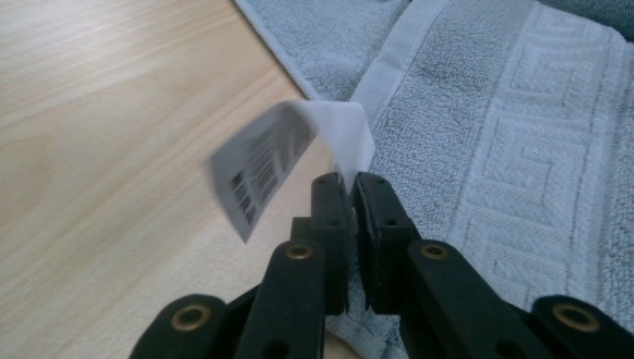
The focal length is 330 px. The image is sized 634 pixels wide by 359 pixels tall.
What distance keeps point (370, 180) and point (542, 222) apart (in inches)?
2.84

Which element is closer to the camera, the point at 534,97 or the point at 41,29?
the point at 41,29

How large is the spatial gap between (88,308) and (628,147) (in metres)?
0.230

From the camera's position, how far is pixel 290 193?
121 millimetres

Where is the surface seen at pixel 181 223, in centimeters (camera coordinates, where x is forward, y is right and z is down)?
(11.4, -4.8, 1.5)

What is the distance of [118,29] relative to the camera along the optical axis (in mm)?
153

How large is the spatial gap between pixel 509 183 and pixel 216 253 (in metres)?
0.120

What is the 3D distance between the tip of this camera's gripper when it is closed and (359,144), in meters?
0.029

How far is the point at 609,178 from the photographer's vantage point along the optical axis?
0.460 feet

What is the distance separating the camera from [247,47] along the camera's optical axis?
0.166m

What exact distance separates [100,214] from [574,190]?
0.604ft

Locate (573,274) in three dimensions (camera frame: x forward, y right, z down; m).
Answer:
(0.107, 0.085, 0.032)

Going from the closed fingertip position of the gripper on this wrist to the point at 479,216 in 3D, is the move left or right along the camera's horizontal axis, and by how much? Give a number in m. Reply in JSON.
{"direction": "right", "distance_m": 0.052}

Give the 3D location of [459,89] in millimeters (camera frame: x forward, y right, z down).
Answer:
(173, 76, -49)

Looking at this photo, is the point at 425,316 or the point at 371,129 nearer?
the point at 425,316

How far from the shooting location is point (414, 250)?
0.071 meters

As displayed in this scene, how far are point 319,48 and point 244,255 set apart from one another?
126 millimetres

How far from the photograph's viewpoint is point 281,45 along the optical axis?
0.172 metres

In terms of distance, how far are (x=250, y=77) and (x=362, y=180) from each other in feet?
0.277

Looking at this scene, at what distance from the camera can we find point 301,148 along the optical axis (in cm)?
13.1

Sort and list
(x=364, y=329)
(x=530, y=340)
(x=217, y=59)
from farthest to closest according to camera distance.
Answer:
(x=217, y=59) → (x=364, y=329) → (x=530, y=340)

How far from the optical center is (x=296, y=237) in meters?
0.085

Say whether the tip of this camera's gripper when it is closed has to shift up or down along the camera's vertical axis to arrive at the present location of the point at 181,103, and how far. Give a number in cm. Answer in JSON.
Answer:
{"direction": "up", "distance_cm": 4.0}

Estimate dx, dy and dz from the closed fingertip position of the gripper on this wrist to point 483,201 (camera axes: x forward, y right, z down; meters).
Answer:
(0.014, 0.056, 0.001)

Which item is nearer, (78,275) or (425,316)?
(425,316)

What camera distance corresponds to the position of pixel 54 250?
0.101 meters

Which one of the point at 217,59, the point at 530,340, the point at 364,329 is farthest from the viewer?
the point at 217,59
